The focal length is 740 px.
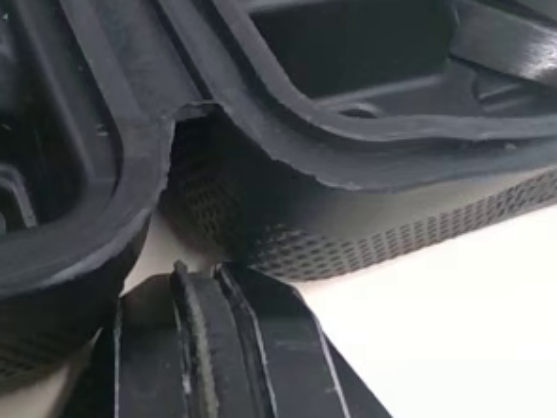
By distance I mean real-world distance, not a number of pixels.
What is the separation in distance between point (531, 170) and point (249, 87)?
3.4 cm

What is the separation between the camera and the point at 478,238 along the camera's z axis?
0.390ft

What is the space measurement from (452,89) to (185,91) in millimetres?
56

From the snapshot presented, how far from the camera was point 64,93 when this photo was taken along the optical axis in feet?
0.269

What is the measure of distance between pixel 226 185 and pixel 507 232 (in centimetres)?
5.3

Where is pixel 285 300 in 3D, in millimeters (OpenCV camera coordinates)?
(0, 10, 82)

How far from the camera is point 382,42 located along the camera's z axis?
0.115 meters

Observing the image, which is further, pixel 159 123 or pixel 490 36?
pixel 490 36

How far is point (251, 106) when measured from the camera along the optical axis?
0.083 metres

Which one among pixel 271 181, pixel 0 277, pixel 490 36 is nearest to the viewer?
pixel 0 277

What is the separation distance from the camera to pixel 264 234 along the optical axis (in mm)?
91

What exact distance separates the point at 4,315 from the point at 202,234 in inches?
1.74

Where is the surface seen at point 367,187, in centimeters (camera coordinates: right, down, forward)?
(0.9, -0.2, 8.1)

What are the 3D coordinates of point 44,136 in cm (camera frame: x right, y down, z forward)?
(-2.8, -0.9, 8.4)

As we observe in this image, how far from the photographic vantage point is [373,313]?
0.349 ft

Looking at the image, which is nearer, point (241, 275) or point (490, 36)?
point (241, 275)

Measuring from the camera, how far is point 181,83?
0.278 ft

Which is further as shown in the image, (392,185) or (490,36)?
(490,36)

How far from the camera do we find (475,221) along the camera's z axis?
0.371ft

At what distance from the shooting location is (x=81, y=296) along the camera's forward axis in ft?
0.225

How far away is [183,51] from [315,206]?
0.95 inches

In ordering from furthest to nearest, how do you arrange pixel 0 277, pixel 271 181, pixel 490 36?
pixel 490 36, pixel 271 181, pixel 0 277
